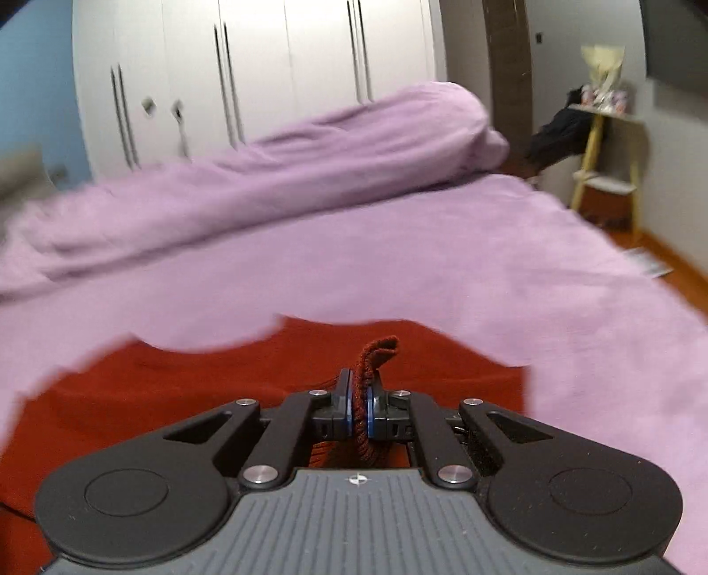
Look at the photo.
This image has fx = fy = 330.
<question>Estimate the real-world distance between the point at (x=201, y=366) and the point at (x=459, y=383). Give it in millimeters. A rough figure will do. Answer in a sentence.</question>
<answer>As the crow flies, the point at (x=201, y=366) to the point at (x=459, y=383) is 209 mm.</answer>
<question>Find the distance between the point at (x=129, y=270) and the point at (x=202, y=384). Give it in millimeters. A rough figure will do. Answer in a sentence.</question>
<answer>The segment joining the point at (x=129, y=270) and the point at (x=202, y=384) has a length of 419 mm.</answer>
<question>Work out how far the point at (x=202, y=384) is from the camera's viewpoint. Give it in millimeters. A rough figure will do. Answer in a sentence.</question>
<answer>The point at (x=202, y=384) has a depth from the camera of 239 mm.</answer>
<question>Under 90 mm from the camera, the point at (x=459, y=383)? (Y/N)</question>
<answer>N.</answer>
<question>which one closer to camera, the point at (x=457, y=130) or the point at (x=623, y=182)? Answer in a sentence.</question>
<answer>In the depth comparison of the point at (x=457, y=130) and the point at (x=623, y=182), the closer one is the point at (x=457, y=130).</answer>
<question>How far away does the point at (x=550, y=371) sit from the point where this was shot, in millimeters? A rough figure will do. Answer in a sentence.</question>
<answer>The distance from the camera to the point at (x=550, y=371) comes out to 211 mm.</answer>
<question>How distant is the point at (x=550, y=371) from the point at (x=457, y=130), in millimeters? A rough figure will do. Answer in a sentence.</question>
<answer>The actual distance between the point at (x=457, y=130) and the point at (x=550, y=371) is close to 547 mm.</answer>
